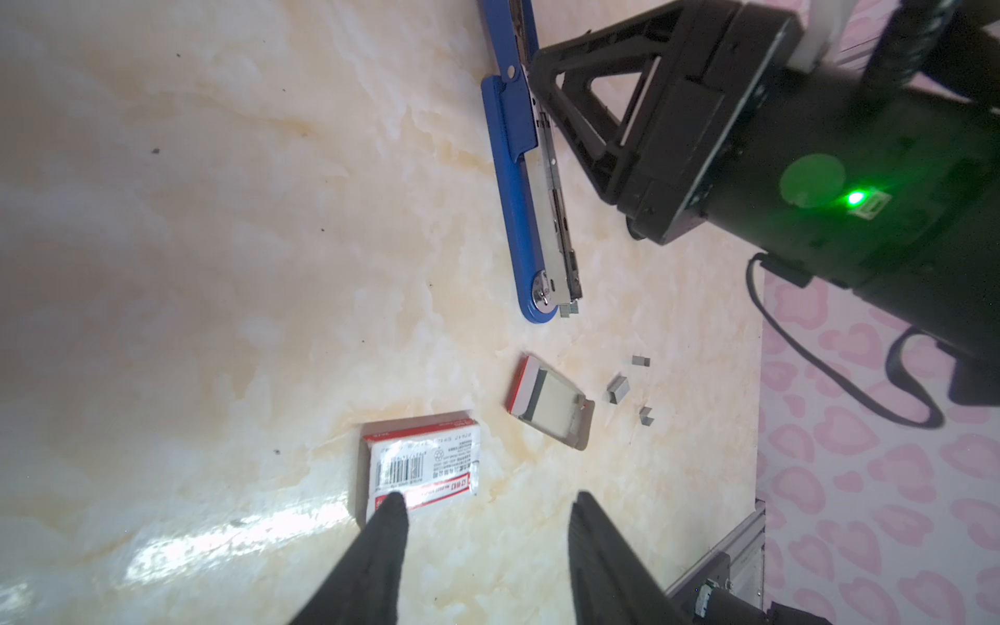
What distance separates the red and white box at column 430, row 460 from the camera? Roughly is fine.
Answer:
7 in.
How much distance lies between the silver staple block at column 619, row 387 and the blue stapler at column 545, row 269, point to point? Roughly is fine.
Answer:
6 in.
